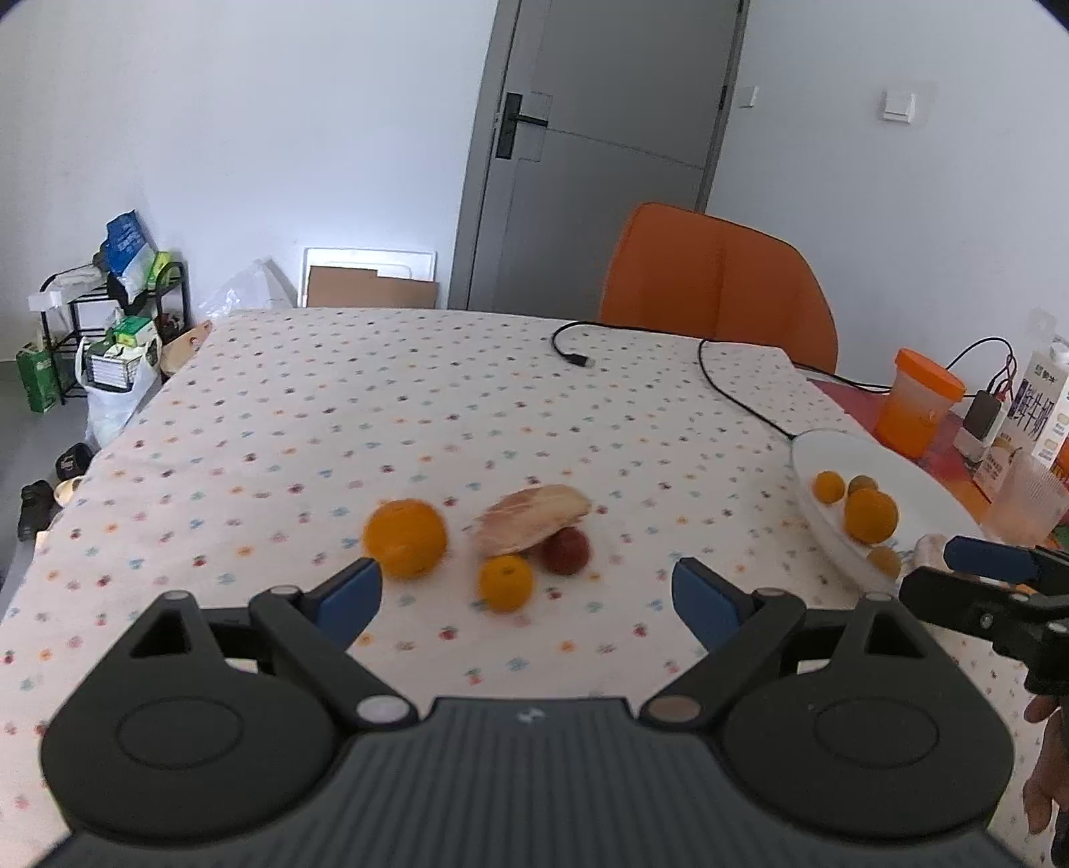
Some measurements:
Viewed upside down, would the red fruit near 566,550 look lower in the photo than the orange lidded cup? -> No.
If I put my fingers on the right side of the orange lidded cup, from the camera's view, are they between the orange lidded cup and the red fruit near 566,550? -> No.
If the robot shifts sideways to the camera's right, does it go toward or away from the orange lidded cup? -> Toward.
